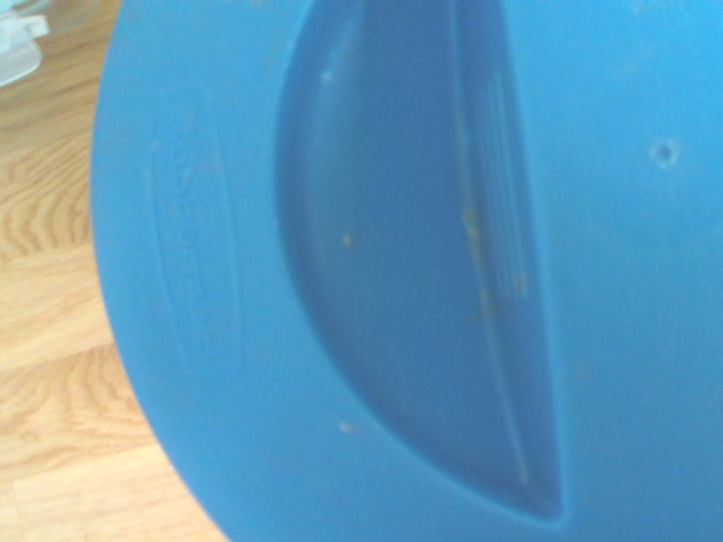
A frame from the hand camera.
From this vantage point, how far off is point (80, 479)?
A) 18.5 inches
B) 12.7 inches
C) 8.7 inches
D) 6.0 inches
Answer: B
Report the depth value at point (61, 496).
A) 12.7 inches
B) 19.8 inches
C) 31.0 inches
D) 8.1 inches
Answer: A
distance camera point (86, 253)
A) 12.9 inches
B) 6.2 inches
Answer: A
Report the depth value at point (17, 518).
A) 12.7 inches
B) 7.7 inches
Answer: A
